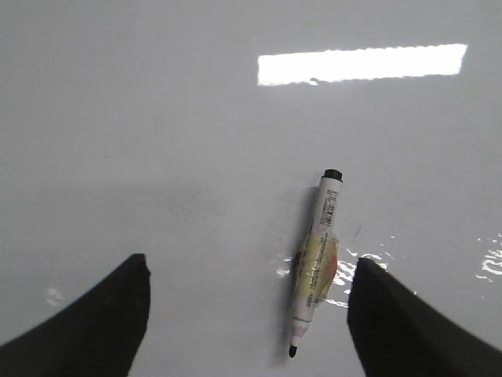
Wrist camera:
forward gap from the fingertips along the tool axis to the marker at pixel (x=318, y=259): 0.127m
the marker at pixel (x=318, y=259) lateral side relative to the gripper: right
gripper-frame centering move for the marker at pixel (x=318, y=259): right: 0.047m; down: 0.075m
